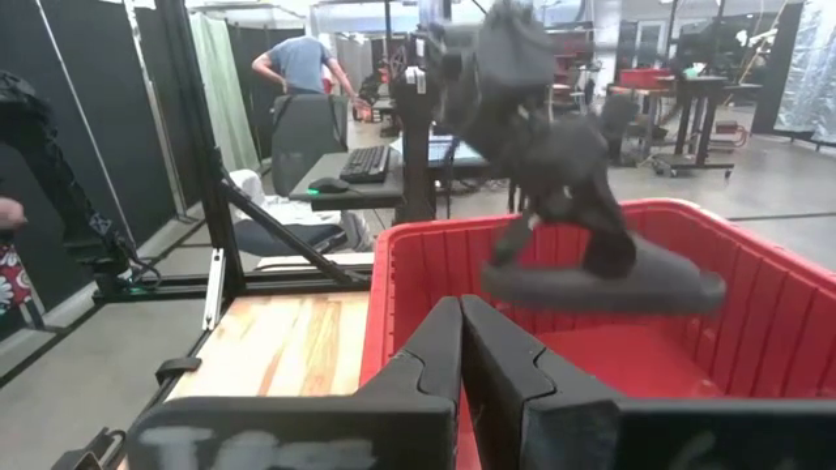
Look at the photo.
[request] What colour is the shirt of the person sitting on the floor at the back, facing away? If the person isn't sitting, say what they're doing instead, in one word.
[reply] Standing
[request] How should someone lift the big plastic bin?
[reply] Grip the rim on opposite sides
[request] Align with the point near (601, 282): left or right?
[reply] right
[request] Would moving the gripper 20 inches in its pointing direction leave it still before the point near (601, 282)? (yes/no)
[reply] no
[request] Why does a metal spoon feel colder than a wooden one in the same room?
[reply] Metal conducts heat away from your hand faster than wood does.
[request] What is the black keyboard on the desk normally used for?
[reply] Typing on a computer
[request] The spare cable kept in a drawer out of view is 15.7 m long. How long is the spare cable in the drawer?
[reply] 15.7 m
